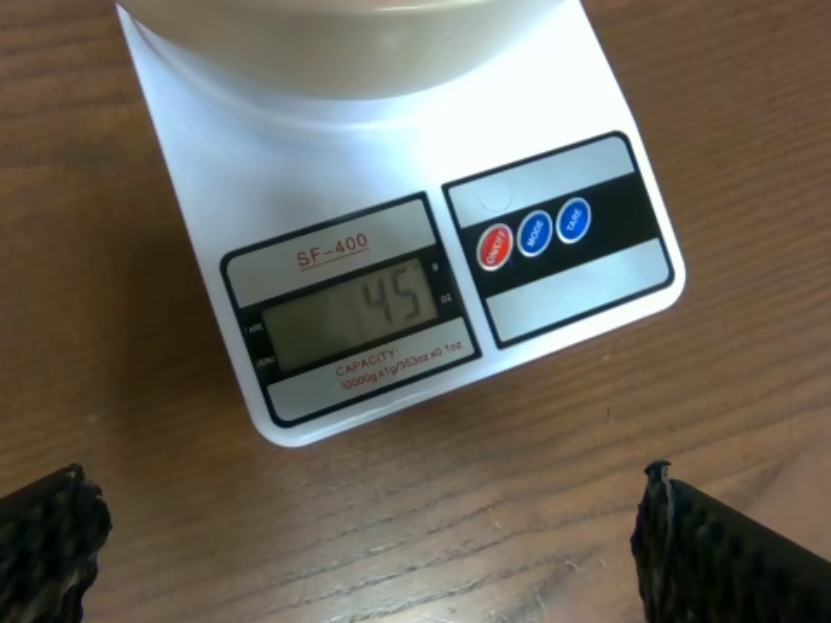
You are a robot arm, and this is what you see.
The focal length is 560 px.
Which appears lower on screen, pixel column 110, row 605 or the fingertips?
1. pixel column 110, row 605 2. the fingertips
1
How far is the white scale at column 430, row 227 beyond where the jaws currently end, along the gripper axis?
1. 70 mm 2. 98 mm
2
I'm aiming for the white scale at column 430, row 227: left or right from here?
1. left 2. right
2
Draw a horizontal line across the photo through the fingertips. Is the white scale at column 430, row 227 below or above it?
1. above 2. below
1
